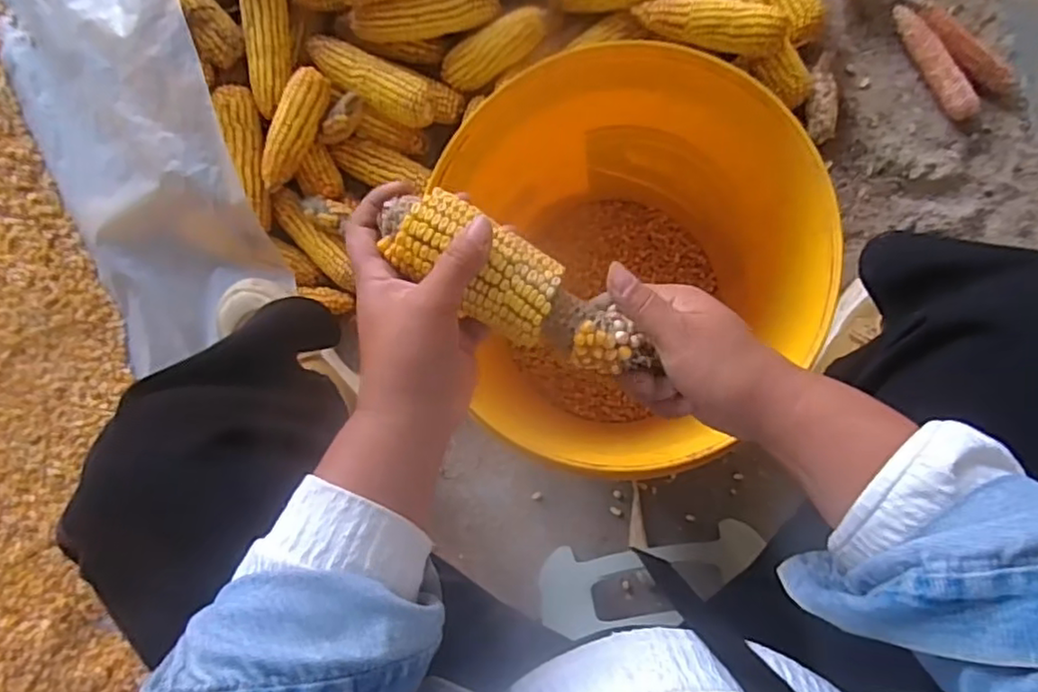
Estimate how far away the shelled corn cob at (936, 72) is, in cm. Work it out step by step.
Edges: (895, 5), (972, 121)
Actual size ~ 16.1 cm
Size in the image = sqrt((972 - 895)**2 + (121 - 5)**2) = 139 px
Focal length ~ 650 px
Depth = focal length * actual size / size in the image = 650 * 16.1 / 139 = 75.3 cm
